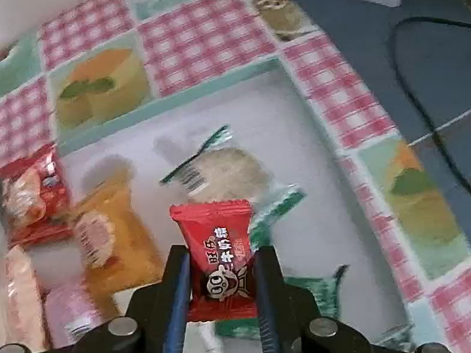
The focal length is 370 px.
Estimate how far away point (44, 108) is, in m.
0.39
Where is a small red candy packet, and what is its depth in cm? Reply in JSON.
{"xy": [216, 227], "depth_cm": 12.0}
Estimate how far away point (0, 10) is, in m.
0.43
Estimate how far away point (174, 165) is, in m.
0.31
